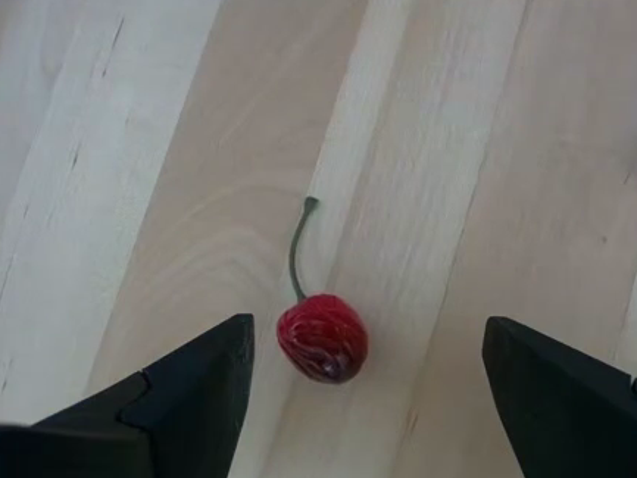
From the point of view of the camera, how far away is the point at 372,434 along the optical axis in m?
0.128

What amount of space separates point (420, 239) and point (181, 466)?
0.090 meters

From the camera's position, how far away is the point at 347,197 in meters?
0.140

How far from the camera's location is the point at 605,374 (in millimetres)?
72

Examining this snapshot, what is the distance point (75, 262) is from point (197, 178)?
4.5cm

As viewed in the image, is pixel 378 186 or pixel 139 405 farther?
pixel 378 186

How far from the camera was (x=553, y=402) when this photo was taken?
0.249 feet

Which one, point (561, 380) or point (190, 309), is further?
point (190, 309)

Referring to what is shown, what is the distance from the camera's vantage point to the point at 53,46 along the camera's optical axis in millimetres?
165

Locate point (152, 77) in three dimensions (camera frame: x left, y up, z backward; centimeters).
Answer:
(5.4, 5.2, -15.7)

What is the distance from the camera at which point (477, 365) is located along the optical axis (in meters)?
0.127

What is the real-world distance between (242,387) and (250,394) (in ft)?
0.146

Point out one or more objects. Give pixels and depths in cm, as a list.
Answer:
- red cherry (324,339): 11.7 cm

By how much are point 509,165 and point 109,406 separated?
0.117 meters

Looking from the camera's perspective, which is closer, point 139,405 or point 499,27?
point 139,405

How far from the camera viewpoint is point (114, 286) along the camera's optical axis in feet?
0.465

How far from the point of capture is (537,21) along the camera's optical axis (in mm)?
141

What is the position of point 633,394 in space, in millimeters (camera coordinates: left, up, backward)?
(-45, -22, -65)
